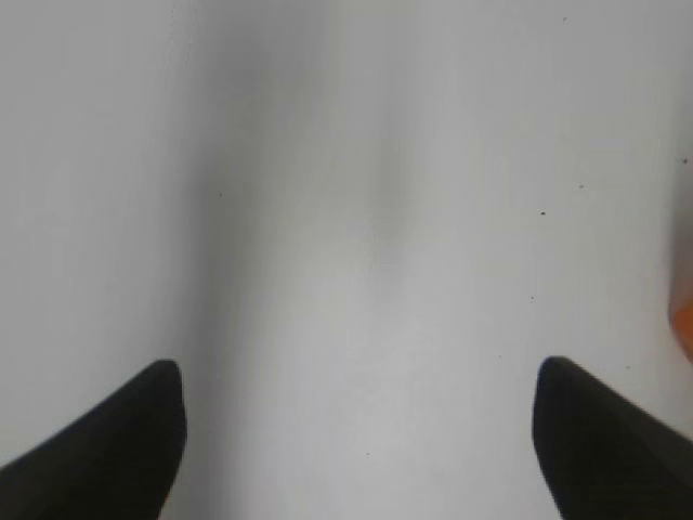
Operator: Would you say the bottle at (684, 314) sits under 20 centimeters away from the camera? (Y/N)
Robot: N.
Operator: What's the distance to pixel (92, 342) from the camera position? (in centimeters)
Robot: 34.5 centimeters.
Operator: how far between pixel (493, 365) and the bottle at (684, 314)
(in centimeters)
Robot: 11.7 centimeters.
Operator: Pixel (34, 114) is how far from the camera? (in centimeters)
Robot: 34.0 centimeters.
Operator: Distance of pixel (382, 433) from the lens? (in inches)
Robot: 13.4 inches.
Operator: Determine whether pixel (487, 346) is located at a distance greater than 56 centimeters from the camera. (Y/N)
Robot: N.
